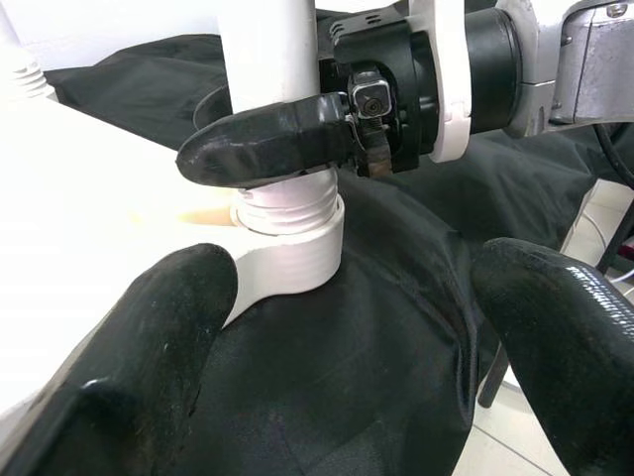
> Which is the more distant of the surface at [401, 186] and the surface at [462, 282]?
Looks like the surface at [401, 186].
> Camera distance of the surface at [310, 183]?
Around 16.2 cm.
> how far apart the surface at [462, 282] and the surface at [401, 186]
Roughly 7.9 cm.
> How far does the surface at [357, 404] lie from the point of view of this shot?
Estimated at 14.4 cm.
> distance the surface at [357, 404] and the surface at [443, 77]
They're about 11.9 cm apart.
